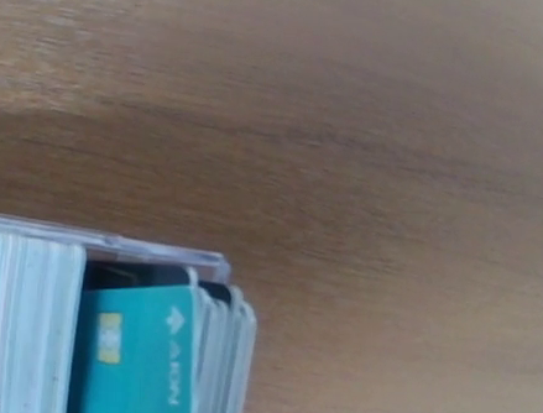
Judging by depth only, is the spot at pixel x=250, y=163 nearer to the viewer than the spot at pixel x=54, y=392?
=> No
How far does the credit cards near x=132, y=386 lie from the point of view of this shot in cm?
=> ~10.1 centimetres
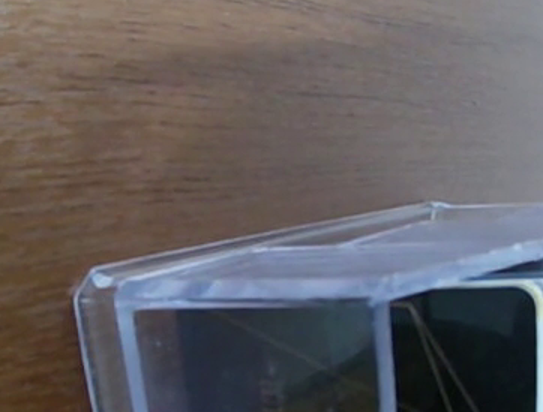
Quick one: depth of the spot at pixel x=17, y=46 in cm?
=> ~8.8 centimetres
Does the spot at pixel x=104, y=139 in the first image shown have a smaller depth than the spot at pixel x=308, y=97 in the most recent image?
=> No
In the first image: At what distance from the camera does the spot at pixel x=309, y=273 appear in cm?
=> ~18.9 centimetres
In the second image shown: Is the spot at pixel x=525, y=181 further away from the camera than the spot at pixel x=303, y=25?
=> Yes
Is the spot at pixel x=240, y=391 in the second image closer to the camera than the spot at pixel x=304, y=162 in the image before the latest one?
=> Yes
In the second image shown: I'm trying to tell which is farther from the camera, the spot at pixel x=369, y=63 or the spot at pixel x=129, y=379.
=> The spot at pixel x=369, y=63
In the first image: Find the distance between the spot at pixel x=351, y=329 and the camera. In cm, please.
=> ~19.2 centimetres
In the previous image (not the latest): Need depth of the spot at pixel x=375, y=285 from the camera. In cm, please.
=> ~19.6 centimetres
